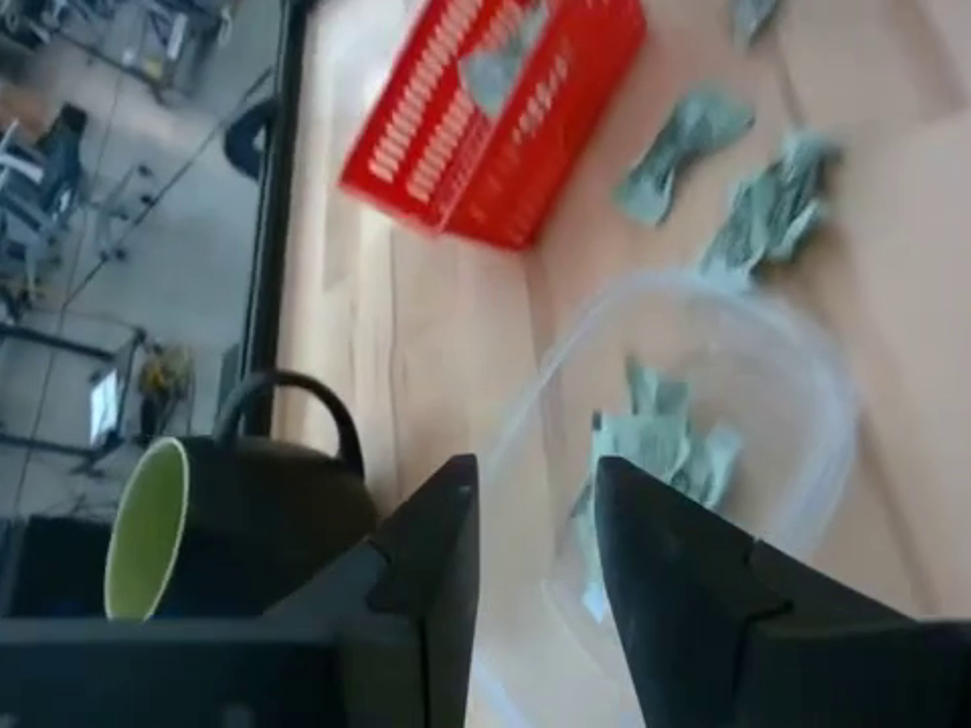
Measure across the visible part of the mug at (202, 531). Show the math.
True span ≈ 13.4 cm
Opposite edges: (105, 597), (356, 427)
Span in pixels = √((356 − 105)² + (597 − 427)²) = 303 px
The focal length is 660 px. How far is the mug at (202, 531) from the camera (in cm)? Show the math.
Distance from the camera = focal length × true span ÷ span in pixels = 660 × 13.4 ÷ 303 = 29.2 cm
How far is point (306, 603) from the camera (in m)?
0.061
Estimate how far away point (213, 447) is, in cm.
28.2
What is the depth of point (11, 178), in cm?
361.4
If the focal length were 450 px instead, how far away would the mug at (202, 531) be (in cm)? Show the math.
Distance from the camera = focal length × true span ÷ span in pixels = 450 × 13.4 ÷ 303 = 19.9 cm
